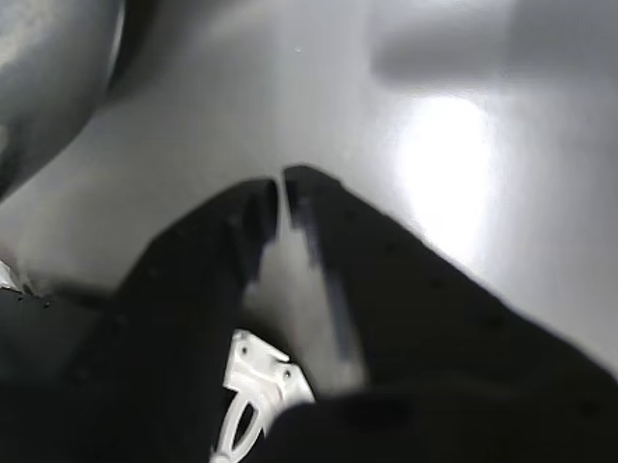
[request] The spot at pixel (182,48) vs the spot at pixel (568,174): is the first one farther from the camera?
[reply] Yep.
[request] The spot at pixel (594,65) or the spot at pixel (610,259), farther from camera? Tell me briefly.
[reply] Looks like the spot at pixel (610,259).
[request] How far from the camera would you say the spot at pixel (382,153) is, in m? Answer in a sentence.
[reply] I'd estimate 0.148m.
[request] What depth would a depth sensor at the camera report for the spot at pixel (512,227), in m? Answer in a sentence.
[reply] I'd estimate 0.137m.
